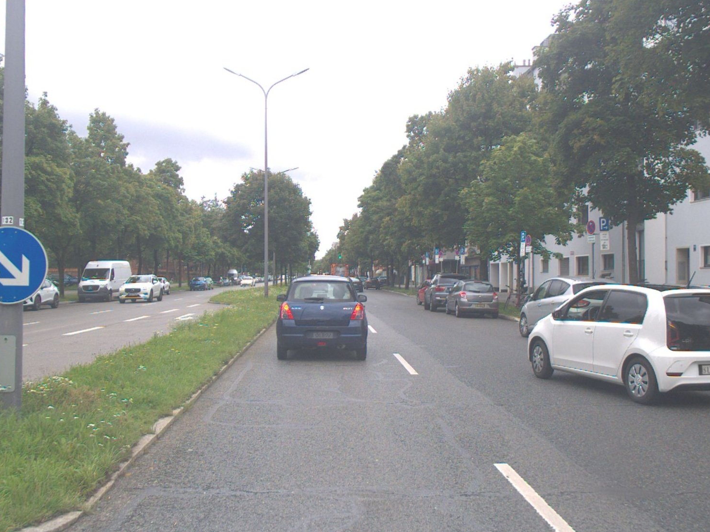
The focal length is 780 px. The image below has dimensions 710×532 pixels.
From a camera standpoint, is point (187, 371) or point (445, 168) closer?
point (187, 371)

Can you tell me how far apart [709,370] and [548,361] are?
9.63 ft

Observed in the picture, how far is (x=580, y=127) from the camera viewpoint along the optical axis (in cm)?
2057

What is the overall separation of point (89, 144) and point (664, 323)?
1854 inches

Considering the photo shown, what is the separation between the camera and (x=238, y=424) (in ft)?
26.3

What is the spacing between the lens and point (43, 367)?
1254 cm

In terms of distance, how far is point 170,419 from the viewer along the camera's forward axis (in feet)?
25.6

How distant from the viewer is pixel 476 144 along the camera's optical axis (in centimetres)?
3840

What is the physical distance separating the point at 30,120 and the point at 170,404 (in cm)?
3389

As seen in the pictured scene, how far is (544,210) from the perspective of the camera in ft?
109

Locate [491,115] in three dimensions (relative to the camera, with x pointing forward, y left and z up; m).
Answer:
(39.15, -6.82, 7.18)

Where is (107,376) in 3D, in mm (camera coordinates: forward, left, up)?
(8959, 2884, -1226)

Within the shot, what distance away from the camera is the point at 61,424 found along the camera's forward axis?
6.04 m

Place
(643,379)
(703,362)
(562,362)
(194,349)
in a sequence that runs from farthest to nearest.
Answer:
(194,349) → (562,362) → (643,379) → (703,362)

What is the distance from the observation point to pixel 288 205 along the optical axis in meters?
56.0

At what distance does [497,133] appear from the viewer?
38.8 m

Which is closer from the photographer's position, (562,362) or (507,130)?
(562,362)

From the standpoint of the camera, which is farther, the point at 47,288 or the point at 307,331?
the point at 307,331

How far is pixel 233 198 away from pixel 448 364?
4707 cm

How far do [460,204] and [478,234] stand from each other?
5.90 metres

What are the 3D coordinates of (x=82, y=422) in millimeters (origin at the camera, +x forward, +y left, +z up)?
(6069, 2157, -1180)

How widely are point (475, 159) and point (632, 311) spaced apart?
94.1ft

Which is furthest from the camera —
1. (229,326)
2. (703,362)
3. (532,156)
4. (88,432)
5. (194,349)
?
(532,156)
